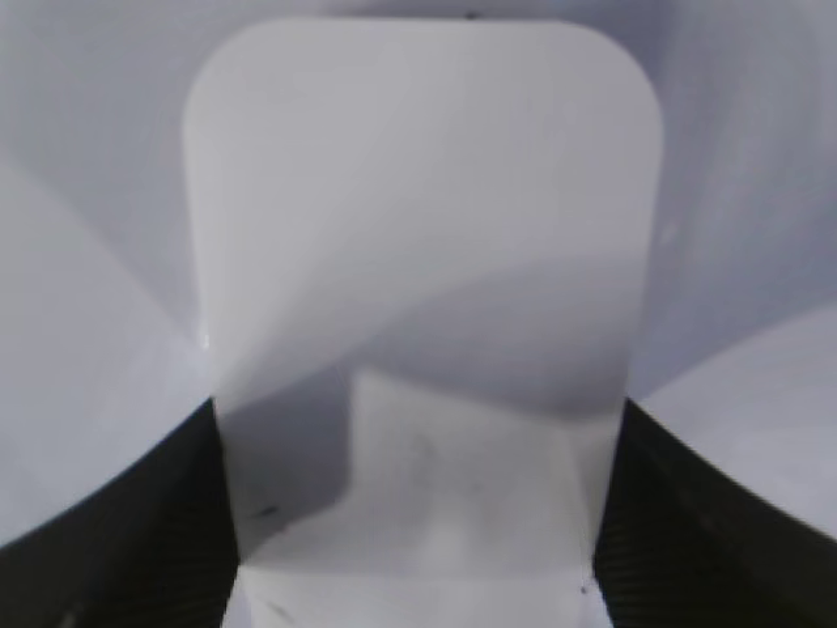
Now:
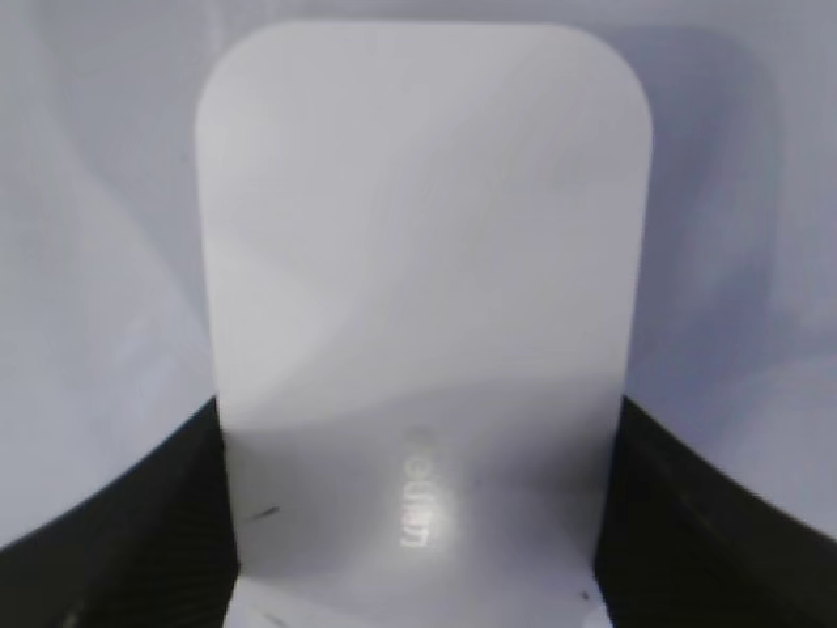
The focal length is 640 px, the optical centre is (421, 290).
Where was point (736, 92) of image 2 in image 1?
[202, 42]
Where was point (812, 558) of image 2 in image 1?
on the gripper
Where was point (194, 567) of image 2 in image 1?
on the gripper
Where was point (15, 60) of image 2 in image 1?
out of view
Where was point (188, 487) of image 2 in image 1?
on the gripper
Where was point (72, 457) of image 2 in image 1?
out of view
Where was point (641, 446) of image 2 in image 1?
on the gripper
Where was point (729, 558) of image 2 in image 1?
on the gripper
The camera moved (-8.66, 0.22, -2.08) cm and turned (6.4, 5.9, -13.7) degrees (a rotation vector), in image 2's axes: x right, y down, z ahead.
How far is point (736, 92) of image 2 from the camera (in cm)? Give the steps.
In image 1: (202, 42)
Lens distortion: small
With the camera's turn undone = (202, 42) rotated by (-6.4, -5.9, 13.7) degrees = (194, 62)
Parallax in x = 194 - 736 = -542 px
Pixels from centre = 194 - 421 = -227 px
Depth = (focal length · move right - pixels from centre · move ahead) / parallax = (640 · (-8.66) - (-227) · (-2.08)) / (-542) = (-5542.4 - 472.16) / (-542) = -6014.56 / (-542) = 11.1 cm
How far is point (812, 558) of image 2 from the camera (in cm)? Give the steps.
In image 1: it moves with the camera, so can't triangulate
Estimated depth ≈ 6.7 cm
